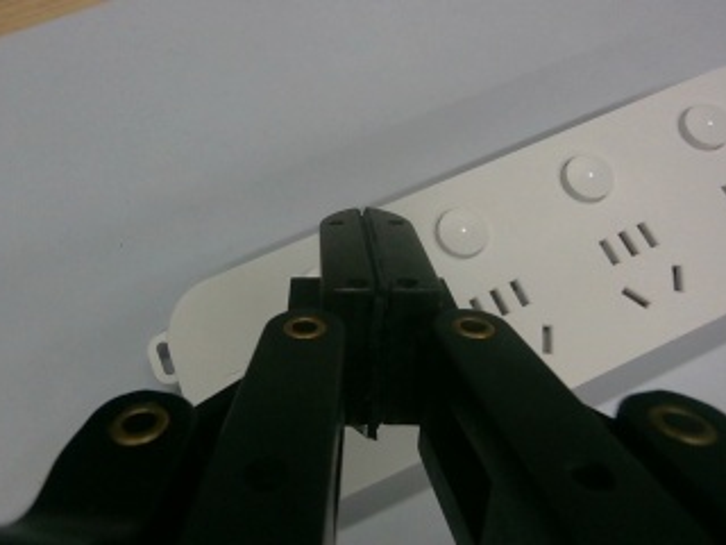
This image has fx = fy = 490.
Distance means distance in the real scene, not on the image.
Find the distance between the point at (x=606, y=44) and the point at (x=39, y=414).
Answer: 252 mm
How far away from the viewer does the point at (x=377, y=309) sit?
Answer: 83 mm
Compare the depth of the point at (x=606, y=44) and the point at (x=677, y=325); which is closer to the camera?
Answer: the point at (x=677, y=325)
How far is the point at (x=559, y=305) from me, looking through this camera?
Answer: 140 mm
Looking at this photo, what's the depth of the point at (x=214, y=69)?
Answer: 194 mm
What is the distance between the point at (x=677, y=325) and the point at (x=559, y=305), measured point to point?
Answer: 32 mm
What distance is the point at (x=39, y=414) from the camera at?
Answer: 151 mm
